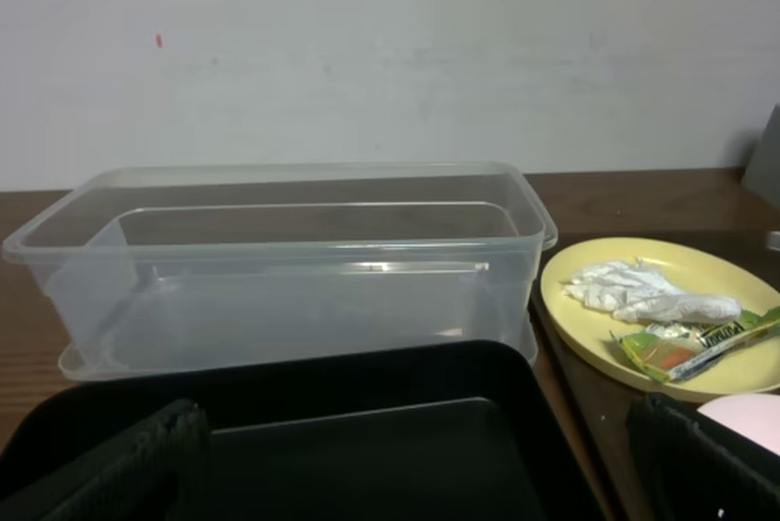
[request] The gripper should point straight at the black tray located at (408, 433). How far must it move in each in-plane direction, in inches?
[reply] Left 0.1 inches, down 5.9 inches.
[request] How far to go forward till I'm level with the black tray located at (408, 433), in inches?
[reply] 5.5 inches.
